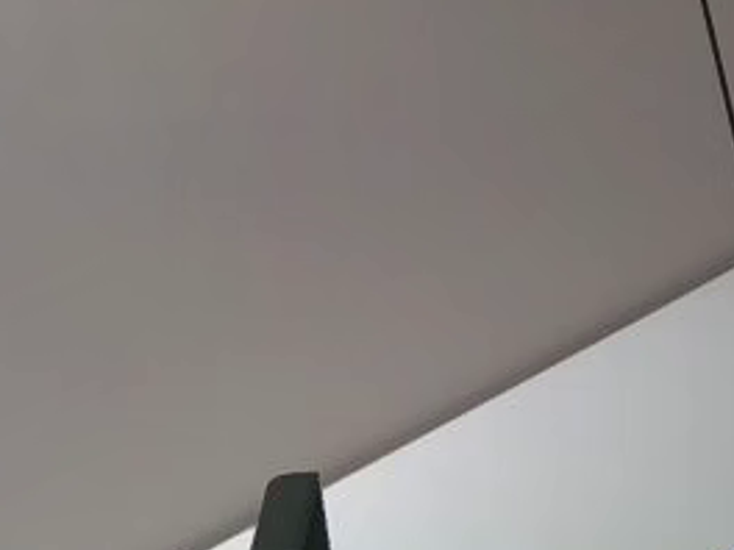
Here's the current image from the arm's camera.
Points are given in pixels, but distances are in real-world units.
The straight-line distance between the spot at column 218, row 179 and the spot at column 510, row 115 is 151 mm.
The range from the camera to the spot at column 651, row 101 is 580 mm.
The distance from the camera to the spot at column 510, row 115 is 550 mm.
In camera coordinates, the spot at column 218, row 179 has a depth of 504 mm.
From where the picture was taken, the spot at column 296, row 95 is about 507 mm away.
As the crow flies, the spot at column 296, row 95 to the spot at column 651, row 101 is 201 mm.
